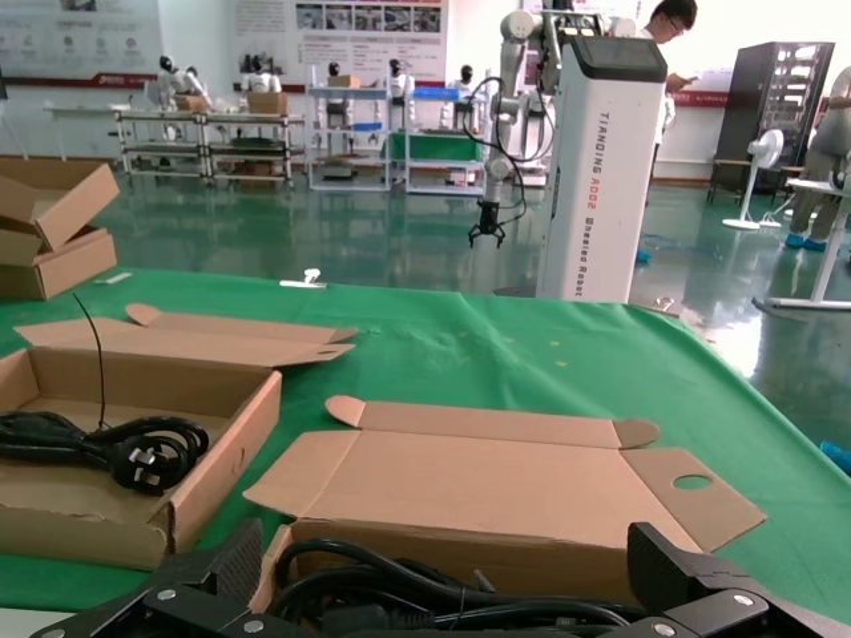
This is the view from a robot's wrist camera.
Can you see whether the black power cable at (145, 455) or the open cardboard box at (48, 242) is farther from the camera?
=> The open cardboard box, I'd say.
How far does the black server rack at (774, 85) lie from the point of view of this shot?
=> It's about 4484 mm away.
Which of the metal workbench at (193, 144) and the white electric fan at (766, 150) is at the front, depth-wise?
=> The white electric fan.
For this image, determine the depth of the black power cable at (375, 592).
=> It's roughly 267 mm from the lens.
